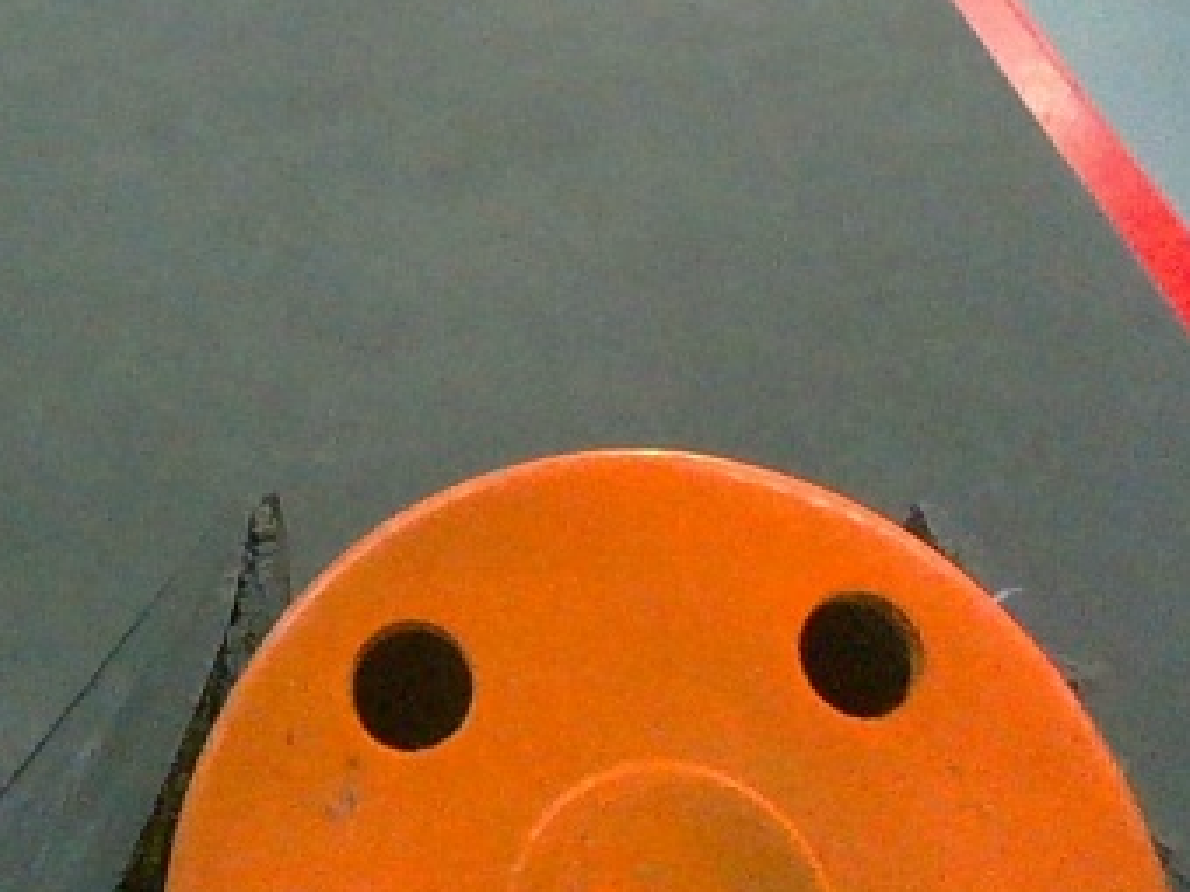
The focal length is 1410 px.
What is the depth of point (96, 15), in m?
0.647
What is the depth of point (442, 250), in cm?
48.8
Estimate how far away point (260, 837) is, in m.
0.065
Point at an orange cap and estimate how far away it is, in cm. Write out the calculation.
Pixel: (666, 778)
Edges: (201, 752), (1111, 752)
Apparent size = 1111 − 201 = 910 px
Actual size ≈ 4.3 cm
Distance from the camera = focal length × actual size / apparent size = 1410 × 4.3 / 910 = 6.7 cm
